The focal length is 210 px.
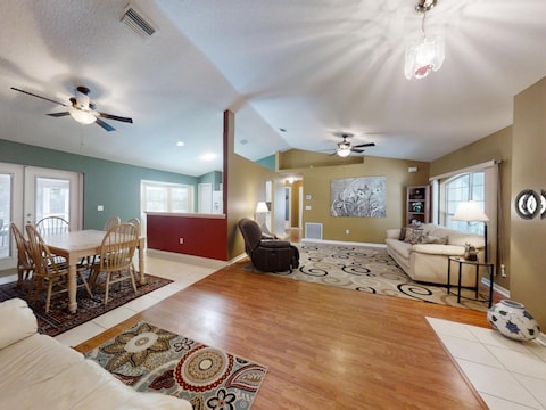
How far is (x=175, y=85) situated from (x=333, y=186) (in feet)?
16.6

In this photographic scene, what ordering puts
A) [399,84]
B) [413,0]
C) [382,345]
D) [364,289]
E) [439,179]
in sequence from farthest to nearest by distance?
[439,179]
[364,289]
[399,84]
[382,345]
[413,0]

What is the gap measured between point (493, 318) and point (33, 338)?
12.3 feet

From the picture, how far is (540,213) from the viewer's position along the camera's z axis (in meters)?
2.29

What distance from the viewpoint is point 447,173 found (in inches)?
201

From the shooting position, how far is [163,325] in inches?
81.8

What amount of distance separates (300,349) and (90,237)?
319 cm

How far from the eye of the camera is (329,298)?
2934mm

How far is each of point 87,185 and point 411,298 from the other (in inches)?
260

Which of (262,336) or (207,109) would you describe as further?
(207,109)

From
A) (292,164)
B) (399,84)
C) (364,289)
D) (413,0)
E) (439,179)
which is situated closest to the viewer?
(413,0)

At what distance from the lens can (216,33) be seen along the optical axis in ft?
7.05

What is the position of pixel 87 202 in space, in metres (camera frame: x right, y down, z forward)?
(-4.43, -0.07, 4.53)

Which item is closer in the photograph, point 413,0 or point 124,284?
point 413,0

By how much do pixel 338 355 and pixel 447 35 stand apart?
283 cm

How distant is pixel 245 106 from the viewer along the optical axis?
155 inches

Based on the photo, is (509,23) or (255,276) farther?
(255,276)

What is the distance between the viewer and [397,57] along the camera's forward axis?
7.52 ft

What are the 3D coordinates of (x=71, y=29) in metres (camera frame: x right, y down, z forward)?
(-2.00, -1.72, 1.86)

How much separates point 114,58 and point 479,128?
5197 millimetres

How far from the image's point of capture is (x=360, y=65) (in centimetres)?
244

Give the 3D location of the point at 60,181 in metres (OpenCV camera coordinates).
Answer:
(-4.69, -0.51, 4.15)

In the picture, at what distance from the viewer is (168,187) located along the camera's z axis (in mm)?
6967
